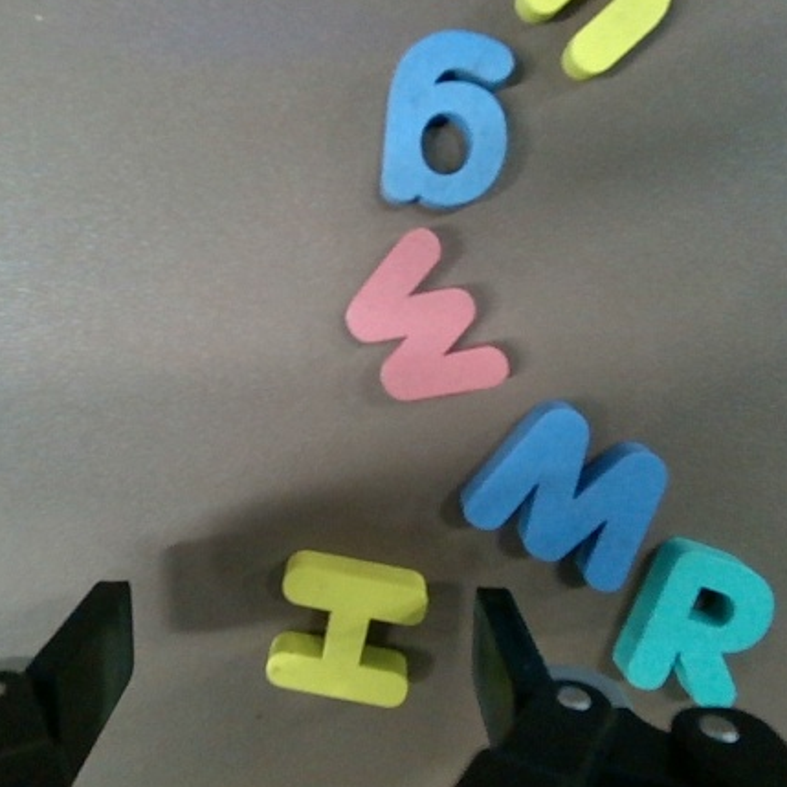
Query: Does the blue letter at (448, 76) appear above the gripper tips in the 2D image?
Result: yes
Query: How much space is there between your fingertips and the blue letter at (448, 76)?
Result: 4.9 inches
